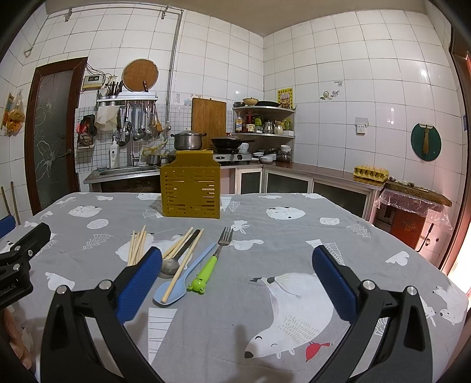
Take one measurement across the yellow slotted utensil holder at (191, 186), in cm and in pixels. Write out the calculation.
True size ~ 15.1 cm
Opposite edges: (160, 184), (220, 184)
Apparent size = 220 - 160 = 60 px
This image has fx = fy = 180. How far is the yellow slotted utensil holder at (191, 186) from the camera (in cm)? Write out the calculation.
Distance from the camera = focal length * true size / apparent size = 180 * 15.1 / 60 = 45.3 cm
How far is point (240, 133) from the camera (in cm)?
204.8
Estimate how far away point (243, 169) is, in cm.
160.3
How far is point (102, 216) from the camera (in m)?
0.394
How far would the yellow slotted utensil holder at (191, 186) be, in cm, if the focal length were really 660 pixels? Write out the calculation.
Distance from the camera = focal length * true size / apparent size = 660 * 15.1 / 60 = 166.1 cm
